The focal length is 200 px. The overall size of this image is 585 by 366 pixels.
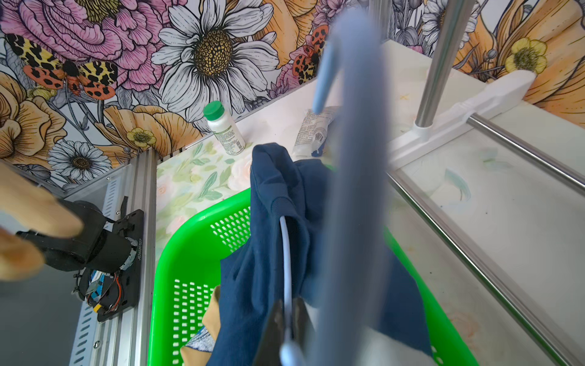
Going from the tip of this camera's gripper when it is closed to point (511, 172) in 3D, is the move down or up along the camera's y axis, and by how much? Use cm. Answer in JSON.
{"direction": "up", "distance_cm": 7.7}

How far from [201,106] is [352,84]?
1.897 feet

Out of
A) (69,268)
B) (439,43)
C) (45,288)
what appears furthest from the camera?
(45,288)

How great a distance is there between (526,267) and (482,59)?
372 millimetres

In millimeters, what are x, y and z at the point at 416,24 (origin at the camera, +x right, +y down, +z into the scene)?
(309, -370, 487)

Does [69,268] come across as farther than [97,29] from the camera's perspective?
No

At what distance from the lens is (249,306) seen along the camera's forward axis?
166 millimetres

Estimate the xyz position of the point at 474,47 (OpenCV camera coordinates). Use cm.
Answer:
(36.6, -26.3, 40.0)

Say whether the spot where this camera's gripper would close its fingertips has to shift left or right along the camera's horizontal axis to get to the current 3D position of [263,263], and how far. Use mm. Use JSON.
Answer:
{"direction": "left", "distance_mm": 22}

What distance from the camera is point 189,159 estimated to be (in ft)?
1.683

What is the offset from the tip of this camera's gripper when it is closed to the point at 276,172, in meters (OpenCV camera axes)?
(-0.012, -0.069, 0.122)

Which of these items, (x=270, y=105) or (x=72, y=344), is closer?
(x=72, y=344)

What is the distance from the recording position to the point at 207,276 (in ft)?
0.979

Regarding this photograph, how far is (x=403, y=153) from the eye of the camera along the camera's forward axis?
0.327 meters

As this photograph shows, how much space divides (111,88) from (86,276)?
37.8 centimetres

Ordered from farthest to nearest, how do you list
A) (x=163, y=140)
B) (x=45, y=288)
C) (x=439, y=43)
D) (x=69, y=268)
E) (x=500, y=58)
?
(x=163, y=140) → (x=45, y=288) → (x=500, y=58) → (x=69, y=268) → (x=439, y=43)

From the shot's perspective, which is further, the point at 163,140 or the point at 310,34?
the point at 163,140

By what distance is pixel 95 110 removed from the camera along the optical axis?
479 millimetres

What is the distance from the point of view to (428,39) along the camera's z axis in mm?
477

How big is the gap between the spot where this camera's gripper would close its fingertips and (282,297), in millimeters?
62

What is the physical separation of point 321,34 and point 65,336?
2.637ft

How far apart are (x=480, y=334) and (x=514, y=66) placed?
0.420 m

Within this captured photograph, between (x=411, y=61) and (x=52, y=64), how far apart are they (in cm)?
76.1

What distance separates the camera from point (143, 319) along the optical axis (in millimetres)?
329

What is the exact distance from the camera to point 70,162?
53.6 centimetres

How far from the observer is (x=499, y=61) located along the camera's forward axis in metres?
0.375

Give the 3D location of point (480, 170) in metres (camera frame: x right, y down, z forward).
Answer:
(0.293, -0.029, 0.310)
